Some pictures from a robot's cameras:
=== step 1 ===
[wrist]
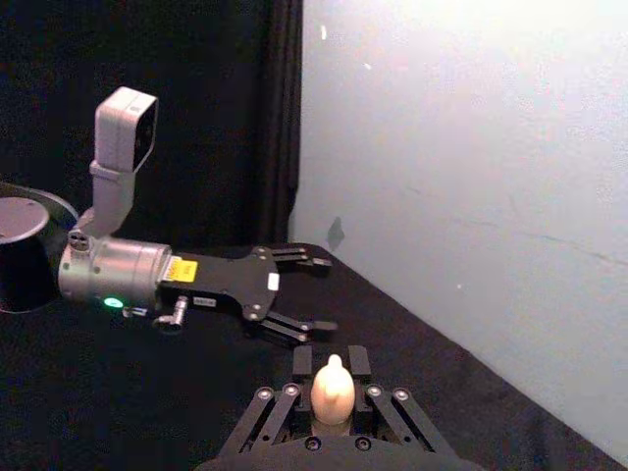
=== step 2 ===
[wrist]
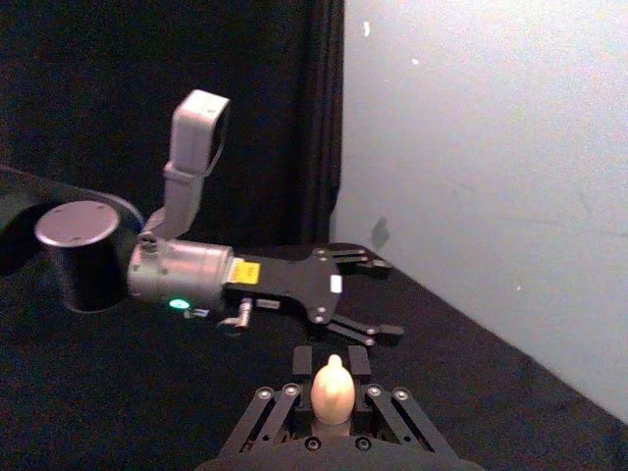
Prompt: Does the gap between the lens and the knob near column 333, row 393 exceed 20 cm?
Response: no

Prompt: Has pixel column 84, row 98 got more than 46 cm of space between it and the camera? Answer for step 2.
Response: yes

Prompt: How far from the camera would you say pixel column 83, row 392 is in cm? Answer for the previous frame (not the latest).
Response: 36.4

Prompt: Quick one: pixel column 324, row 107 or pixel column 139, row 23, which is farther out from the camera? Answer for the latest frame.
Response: pixel column 324, row 107

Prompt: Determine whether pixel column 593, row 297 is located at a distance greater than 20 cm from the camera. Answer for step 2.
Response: yes

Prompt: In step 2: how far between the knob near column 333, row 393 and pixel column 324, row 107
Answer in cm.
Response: 86.3

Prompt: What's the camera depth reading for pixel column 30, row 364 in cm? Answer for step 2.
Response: 38.8

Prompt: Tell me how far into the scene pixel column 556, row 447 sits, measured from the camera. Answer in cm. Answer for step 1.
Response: 35.5

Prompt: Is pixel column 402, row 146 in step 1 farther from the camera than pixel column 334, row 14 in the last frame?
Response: no

